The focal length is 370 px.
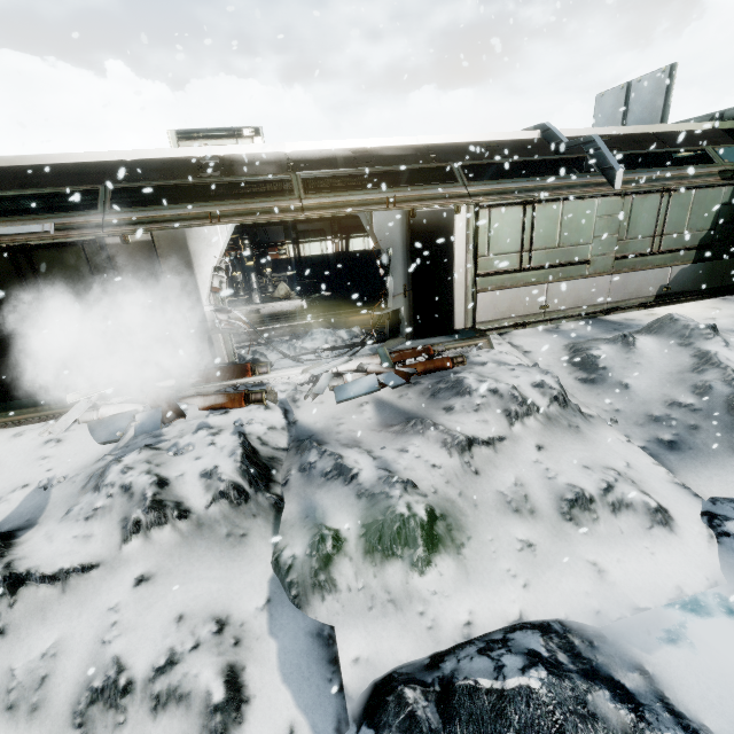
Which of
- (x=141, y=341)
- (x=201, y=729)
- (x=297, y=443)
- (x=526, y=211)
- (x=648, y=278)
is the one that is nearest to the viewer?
(x=201, y=729)

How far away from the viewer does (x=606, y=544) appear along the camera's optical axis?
4.12 m

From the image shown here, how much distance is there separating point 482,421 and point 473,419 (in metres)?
0.13

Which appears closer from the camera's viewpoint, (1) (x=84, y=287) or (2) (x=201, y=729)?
(2) (x=201, y=729)

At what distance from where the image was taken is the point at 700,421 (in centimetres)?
552

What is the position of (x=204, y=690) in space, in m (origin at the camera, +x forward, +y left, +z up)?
(2.93, 1.29, -2.58)

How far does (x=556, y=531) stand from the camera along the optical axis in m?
4.21

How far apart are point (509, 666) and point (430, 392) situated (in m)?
3.82

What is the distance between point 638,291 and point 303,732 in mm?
10930

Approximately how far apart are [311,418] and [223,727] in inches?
152

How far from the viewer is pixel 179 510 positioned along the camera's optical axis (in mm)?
4004

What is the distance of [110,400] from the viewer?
6426 millimetres

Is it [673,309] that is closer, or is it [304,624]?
[304,624]

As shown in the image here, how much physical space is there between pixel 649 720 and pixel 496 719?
3.85 ft

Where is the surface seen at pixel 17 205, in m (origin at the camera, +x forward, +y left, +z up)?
(10.21, 9.72, 4.48)

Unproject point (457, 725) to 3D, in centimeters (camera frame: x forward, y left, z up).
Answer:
(267, -65, -260)

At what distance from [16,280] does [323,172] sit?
19.4 ft

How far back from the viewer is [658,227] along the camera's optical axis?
348 inches

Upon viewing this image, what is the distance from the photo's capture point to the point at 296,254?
595 inches

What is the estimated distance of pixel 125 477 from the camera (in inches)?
163

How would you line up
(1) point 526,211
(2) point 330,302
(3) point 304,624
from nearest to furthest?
(3) point 304,624
(1) point 526,211
(2) point 330,302

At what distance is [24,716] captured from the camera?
2.86 m

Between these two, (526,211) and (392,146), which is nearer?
(526,211)
